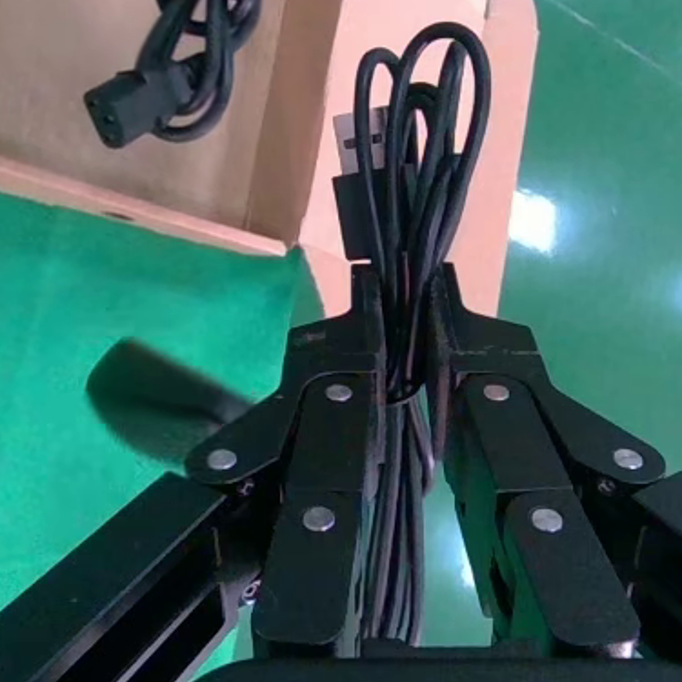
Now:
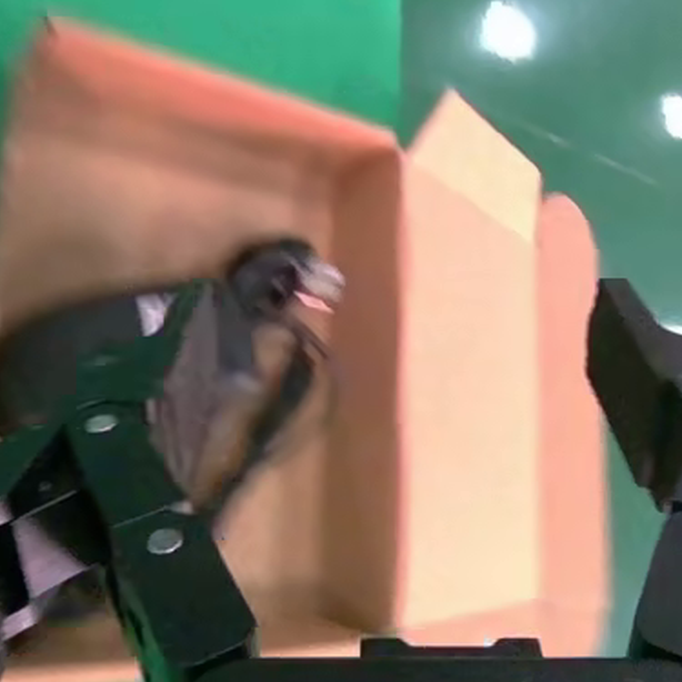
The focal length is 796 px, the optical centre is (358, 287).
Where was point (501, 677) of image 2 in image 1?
on the gripper
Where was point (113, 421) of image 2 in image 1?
on the gripper
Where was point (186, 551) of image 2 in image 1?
on the gripper
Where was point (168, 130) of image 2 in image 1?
out of view
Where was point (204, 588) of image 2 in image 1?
on the gripper
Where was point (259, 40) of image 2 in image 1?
out of view
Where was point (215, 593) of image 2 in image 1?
on the gripper
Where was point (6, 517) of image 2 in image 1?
on the gripper
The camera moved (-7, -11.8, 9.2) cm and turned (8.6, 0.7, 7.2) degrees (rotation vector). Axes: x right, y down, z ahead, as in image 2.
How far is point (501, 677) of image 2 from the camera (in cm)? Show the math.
Same point in image 1: it moves with the camera, so can't triangulate
Estimated depth ≈ 6.9 cm
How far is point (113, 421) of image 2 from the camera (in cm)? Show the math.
Same point in image 1: it moves with the camera, so can't triangulate
Estimated depth ≈ 10.9 cm
